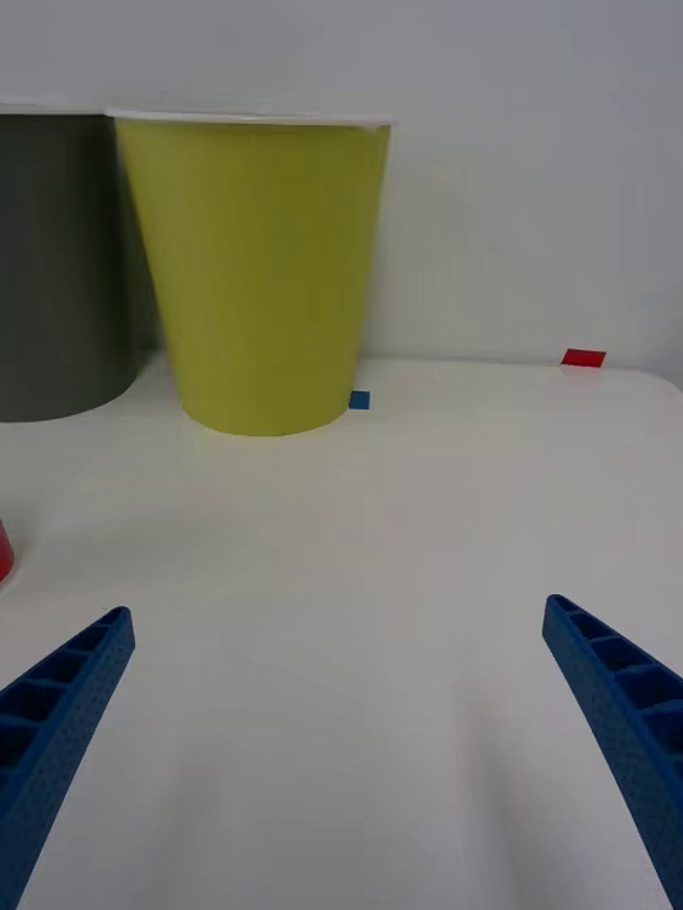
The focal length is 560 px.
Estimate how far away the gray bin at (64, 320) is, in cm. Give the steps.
Real size ≈ 22.5 cm
Edges: (67, 115), (67, 414)
Size in the image = 414 - 115 = 299 px
Depth = focal length · real size / size in the image = 560 · 22.5 / 299 = 42.1 cm
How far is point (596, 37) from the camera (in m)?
0.447
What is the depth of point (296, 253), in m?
0.376
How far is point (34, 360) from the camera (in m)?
0.441
